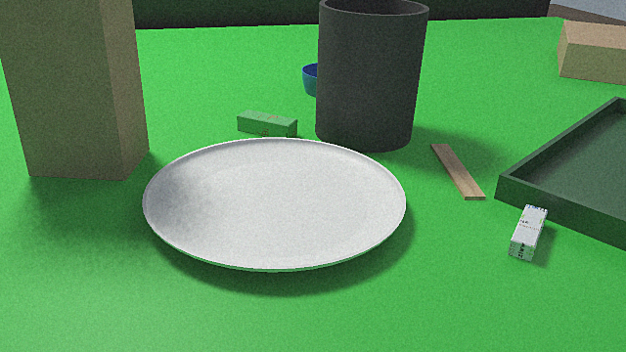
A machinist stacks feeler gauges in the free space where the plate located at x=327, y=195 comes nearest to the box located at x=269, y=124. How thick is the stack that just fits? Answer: About 0.021 m.
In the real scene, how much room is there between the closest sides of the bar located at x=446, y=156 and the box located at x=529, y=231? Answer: About 0.031 m.
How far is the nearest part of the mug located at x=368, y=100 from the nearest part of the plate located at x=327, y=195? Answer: About 0.021 m.
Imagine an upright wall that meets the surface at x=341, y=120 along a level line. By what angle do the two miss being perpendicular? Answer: About 90 degrees.
